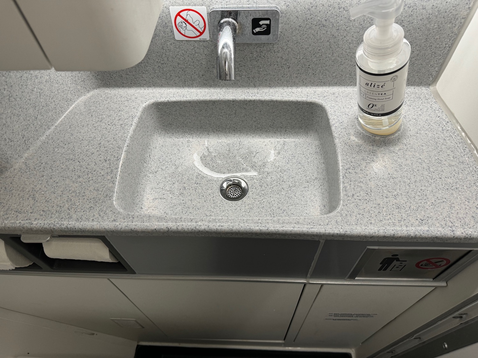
[request] between point (471, 91) and point (220, 119) which is further from camera
[reply] point (220, 119)
[request] How far apart, point to point, are the chrome faucet spout at (227, 46) and the white paper towel at (78, 249), in cm? Just the number.
[reply] 33.6
[request] distance camera the chrome faucet spout
Use cm. Just the number.
[reply] 53.6
[request] From where the camera is, is the soap bottle label at (381, 91) the more distant one compared to the chrome faucet wall plate?
[reply] nope
